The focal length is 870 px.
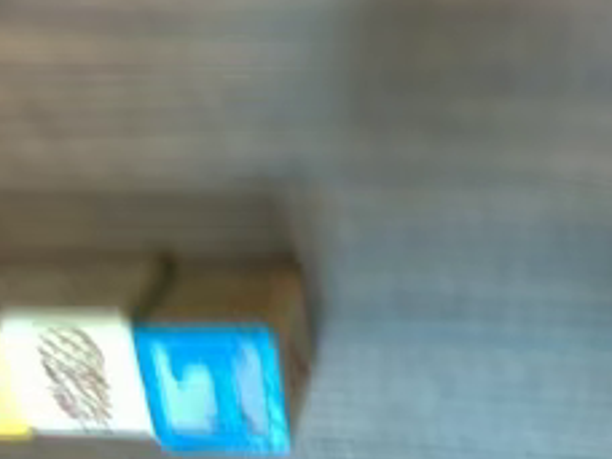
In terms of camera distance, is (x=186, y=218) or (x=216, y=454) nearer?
(x=186, y=218)

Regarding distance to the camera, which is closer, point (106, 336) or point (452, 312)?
point (106, 336)

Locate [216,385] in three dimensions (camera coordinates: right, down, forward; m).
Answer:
(-0.018, 0.032, 0.175)

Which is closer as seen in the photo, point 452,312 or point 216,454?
point 452,312

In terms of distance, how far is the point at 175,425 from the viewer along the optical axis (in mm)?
180

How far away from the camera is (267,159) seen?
188 mm

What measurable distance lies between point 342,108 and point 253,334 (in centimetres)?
4.9

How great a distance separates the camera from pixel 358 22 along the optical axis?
0.174m

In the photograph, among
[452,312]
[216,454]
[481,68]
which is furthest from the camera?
[216,454]

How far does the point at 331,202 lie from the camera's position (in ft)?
0.621

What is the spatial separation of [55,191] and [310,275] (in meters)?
0.062

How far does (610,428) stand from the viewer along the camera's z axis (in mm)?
199

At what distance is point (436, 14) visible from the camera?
171mm

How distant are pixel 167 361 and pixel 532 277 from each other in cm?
7.9

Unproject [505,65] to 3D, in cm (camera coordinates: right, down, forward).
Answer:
(3.8, -3.1, 17.3)

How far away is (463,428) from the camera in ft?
0.674

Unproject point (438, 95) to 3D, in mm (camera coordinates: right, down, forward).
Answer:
(26, -26, 177)

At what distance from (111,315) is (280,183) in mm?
46

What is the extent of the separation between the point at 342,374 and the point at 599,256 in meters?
0.063

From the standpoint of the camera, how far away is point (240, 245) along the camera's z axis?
0.646 ft

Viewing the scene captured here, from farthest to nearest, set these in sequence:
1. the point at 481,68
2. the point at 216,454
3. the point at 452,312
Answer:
the point at 216,454, the point at 452,312, the point at 481,68

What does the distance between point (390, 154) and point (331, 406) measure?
0.065 meters

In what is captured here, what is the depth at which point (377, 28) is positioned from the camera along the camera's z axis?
17.4cm
